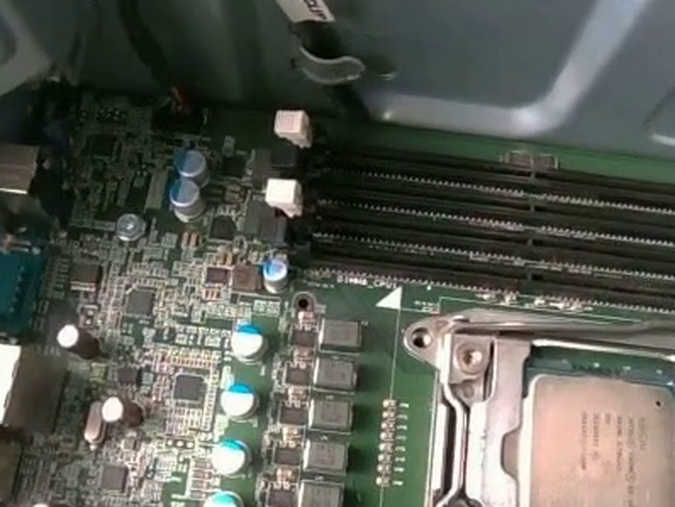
Prompt: For this image, determine the depth of the cpu cover located at 479,440. Give it in cm. Round it. Digits only.
Response: 16

Prompt: Distance, the cpu cover located at 479,440 to the green motherboard located at 167,389? Give it in cm. Round it. Digits only.
Response: 8

Prompt: Measure the straight-line distance from pixel 363,97 to pixel 148,273. Give it in cm. Round it. Digits only.
Response: 8

Prompt: For the log: distance between pixel 419,314 and the thin metal lever located at 555,323? Give it in cm. Round it. Digits only.
Response: 4

Prompt: What's the depth to the thin metal lever located at 555,323? Give it in cm. Round it. Digits only.
Response: 17

Prompt: Kindly provide the distance between pixel 66,214 and pixel 379,431. Give it in cm. Round it. Digits only.
Response: 10

Prompt: Guess how far the green motherboard located at 167,389 is from the lens. Give it in cm. Round it. Digits only.
Response: 17

